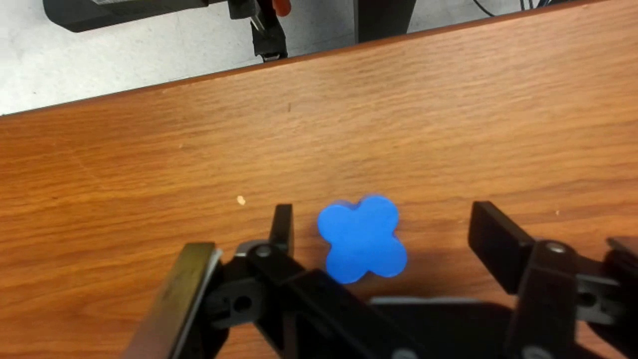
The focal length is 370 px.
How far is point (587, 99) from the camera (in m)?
0.195
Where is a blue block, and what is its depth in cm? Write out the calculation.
Position in the image: (363, 239)
Edges: (354, 203), (369, 272)
Apparent span = sqrt((369 - 354)**2 + (272 - 203)**2) = 71 px
Physical span ~ 3.3 cm
Distance = focal length * physical span / apparent span = 370 * 3.3 / 71 = 17.2 cm
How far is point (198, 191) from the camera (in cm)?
21.7
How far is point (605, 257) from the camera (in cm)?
11.4
